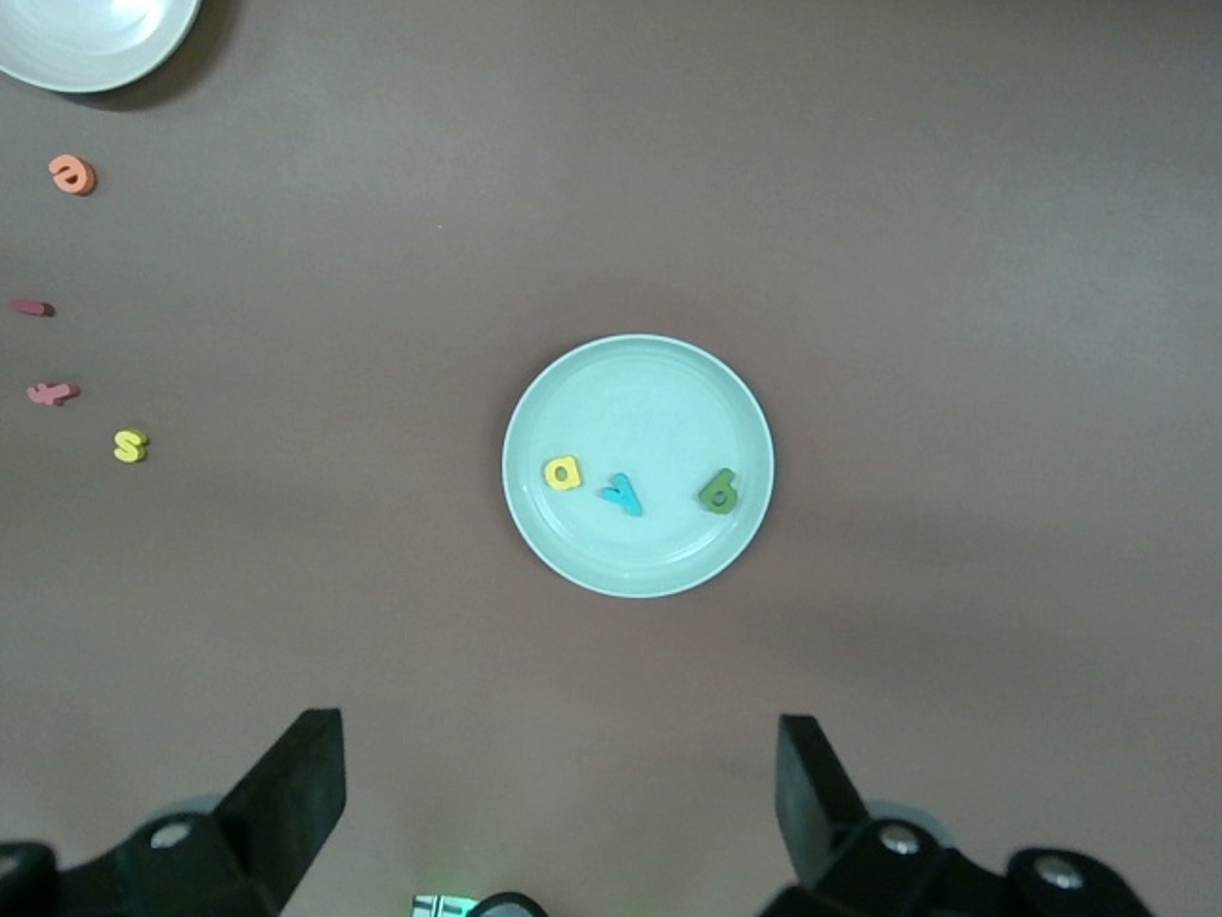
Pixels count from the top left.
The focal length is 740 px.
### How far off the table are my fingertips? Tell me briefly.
The drop is 40.4 cm.

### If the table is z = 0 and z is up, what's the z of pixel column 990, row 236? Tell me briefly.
Its height is 0.0 cm.

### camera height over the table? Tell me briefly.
It's 55.0 cm up.

